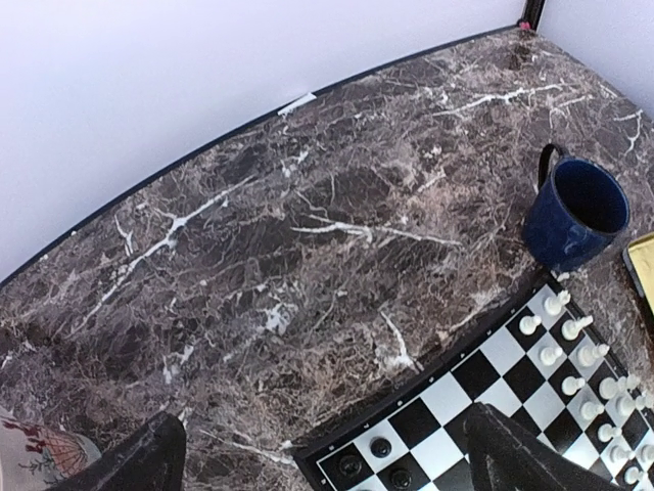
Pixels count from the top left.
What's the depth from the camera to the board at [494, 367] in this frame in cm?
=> 25.4
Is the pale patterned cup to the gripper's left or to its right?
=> left
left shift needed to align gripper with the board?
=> No.
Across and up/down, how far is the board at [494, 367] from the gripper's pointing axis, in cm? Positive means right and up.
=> (14.2, -10.7)
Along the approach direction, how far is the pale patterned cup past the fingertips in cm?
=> 5.6
